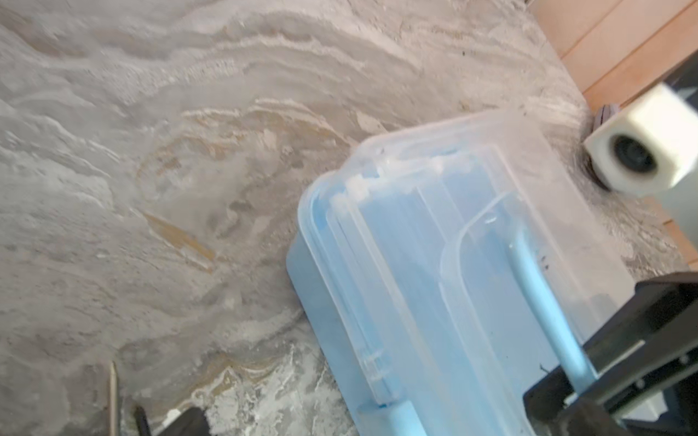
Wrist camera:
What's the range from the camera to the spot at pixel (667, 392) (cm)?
about 13.2 cm
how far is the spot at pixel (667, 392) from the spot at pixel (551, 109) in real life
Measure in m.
about 0.439 m
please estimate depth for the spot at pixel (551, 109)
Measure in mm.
about 486 mm
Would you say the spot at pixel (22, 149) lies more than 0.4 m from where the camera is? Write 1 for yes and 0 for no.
0
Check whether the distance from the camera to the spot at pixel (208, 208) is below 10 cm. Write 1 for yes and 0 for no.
0
